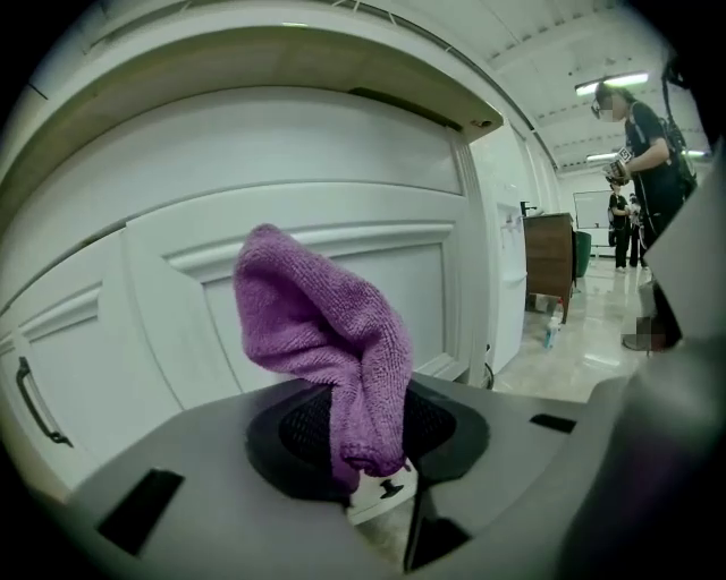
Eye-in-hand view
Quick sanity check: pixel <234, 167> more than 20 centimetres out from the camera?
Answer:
No
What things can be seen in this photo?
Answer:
A purple cloth held by a gripper, white cabinets, a brown wooden cabinet, a bottle on the floor, ceiling lights and a few people.
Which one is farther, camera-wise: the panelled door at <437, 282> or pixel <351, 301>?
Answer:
The panelled door at <437, 282>
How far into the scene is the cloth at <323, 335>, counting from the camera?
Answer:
7.8 centimetres
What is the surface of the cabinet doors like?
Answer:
Raised moulding around recessed panels
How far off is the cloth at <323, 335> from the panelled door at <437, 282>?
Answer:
12.7 centimetres
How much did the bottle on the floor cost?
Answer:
I can't tell what the bottle cost from the photo.
